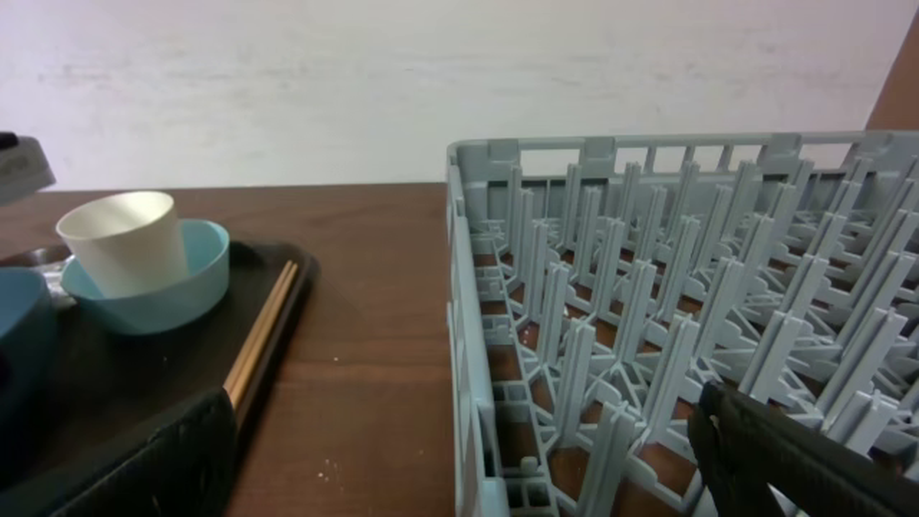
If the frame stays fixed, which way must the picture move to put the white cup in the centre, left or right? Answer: right
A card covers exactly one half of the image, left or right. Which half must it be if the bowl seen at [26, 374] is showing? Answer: right
